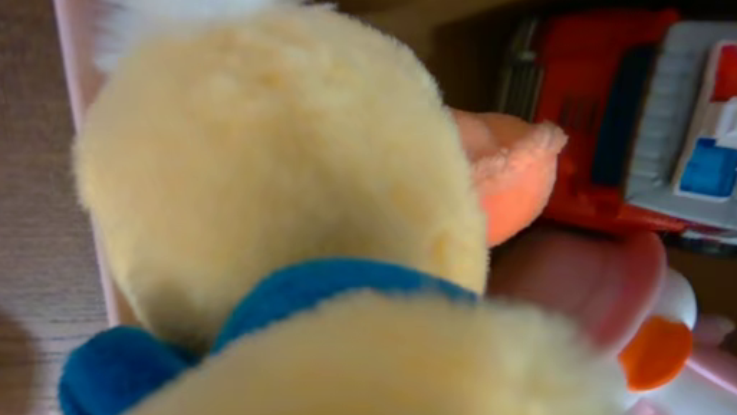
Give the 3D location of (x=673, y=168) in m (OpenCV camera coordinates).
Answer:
(0.065, -0.008, 0.098)

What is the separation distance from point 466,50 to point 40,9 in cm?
14.8

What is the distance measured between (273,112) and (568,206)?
0.08m

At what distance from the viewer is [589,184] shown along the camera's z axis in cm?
11.7

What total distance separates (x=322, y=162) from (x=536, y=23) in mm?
91

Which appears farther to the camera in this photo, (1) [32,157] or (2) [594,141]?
(1) [32,157]

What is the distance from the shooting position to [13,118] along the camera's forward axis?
6.70 inches

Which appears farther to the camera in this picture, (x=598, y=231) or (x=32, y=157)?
(x=32, y=157)

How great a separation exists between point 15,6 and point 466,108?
0.16m

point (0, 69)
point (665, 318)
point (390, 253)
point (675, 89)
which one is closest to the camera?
point (390, 253)

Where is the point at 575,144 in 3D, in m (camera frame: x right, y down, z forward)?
(0.053, -0.016, 0.119)

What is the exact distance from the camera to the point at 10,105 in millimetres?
170

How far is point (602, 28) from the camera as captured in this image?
0.12m

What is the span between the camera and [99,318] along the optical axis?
0.18 m

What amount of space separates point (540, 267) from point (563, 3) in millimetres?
78

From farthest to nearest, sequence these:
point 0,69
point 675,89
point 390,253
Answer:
point 0,69
point 675,89
point 390,253

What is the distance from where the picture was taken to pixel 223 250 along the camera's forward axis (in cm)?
8.1

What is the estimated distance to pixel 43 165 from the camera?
173 mm

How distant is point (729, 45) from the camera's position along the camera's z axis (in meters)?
0.09

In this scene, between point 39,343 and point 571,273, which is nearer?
point 571,273

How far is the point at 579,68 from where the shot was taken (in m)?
0.12

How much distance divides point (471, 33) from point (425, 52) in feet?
0.05

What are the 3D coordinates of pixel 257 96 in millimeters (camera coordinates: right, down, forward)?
(-19, -19, 81)
